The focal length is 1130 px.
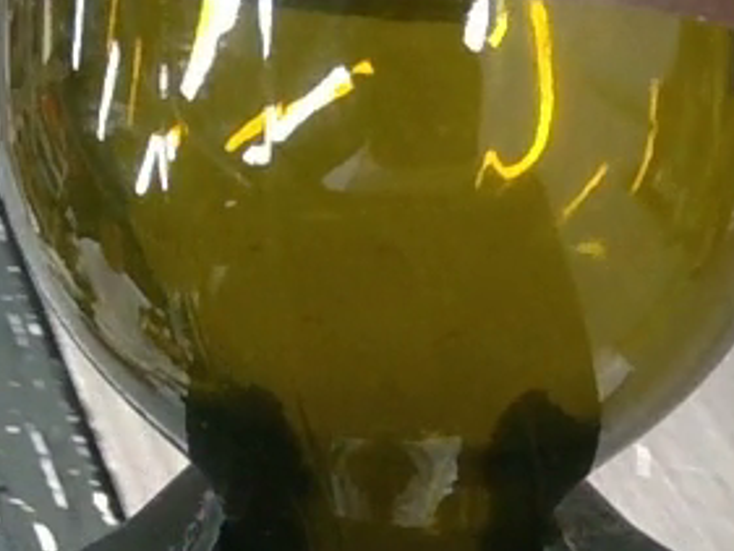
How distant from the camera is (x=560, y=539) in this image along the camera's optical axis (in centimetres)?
10.6

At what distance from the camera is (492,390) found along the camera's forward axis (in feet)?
0.305

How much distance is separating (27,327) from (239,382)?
1.319ft

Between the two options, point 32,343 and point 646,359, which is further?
point 32,343

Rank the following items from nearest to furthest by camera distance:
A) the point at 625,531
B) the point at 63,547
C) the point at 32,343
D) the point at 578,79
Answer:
the point at 578,79
the point at 625,531
the point at 63,547
the point at 32,343

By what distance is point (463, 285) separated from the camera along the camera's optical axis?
89 millimetres

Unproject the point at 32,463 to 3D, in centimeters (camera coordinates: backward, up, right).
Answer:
(-45.5, -7.6, -13.3)

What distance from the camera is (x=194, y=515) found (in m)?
0.113

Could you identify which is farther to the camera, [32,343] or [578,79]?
[32,343]

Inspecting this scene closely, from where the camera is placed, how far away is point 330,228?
0.288 feet

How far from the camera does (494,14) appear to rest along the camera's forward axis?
3.29 inches

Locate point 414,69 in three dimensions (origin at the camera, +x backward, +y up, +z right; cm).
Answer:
(-8.4, 1.5, 0.4)

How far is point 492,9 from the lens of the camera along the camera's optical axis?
8.3 cm

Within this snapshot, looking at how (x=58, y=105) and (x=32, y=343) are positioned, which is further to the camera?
(x=32, y=343)

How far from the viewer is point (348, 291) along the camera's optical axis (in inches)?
3.52

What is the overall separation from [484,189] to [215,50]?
23 mm

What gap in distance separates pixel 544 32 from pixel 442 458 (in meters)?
0.036

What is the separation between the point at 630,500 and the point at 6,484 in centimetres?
25.3

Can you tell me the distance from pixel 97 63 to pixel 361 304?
0.029 metres

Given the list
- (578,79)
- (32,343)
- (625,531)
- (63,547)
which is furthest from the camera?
(32,343)

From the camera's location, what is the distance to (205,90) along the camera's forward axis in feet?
0.289

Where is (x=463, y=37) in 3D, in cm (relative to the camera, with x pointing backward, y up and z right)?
(-8.4, 1.7, 0.7)
